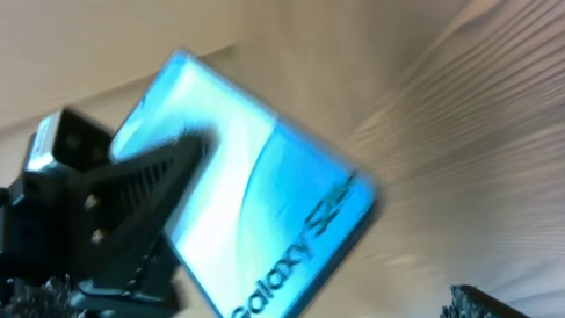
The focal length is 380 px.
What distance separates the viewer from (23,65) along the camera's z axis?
68.8 cm

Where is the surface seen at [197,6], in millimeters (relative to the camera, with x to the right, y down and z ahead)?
(-165, -296, 729)

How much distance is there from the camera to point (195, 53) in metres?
0.893

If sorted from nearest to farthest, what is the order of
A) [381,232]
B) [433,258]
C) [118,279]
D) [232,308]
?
1. [232,308]
2. [118,279]
3. [433,258]
4. [381,232]

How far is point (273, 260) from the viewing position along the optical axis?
133 millimetres

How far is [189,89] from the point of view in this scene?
0.610 feet

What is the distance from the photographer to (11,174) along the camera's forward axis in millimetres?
948

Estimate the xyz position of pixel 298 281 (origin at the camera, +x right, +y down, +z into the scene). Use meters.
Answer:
(0.005, 0.041, 0.126)

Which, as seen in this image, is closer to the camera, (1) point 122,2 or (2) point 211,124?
(2) point 211,124

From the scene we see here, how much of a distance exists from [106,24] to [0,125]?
0.428 meters

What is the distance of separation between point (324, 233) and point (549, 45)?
0.518ft

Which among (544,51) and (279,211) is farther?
(544,51)

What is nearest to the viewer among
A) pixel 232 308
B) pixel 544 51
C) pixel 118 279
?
pixel 232 308

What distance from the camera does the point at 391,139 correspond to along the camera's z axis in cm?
38.6

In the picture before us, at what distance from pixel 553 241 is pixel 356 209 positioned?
196 mm

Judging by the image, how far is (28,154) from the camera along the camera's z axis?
213mm

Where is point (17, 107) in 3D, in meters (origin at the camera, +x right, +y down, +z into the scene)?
(-0.590, -0.115, 0.814)

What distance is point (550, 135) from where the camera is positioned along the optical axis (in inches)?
8.35

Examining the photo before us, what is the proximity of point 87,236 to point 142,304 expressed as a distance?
4.3 centimetres

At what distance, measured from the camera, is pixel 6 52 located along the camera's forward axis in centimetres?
63.6

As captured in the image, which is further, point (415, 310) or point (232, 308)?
point (415, 310)

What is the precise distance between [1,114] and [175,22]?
45.3cm

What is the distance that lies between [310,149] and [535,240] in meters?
0.209
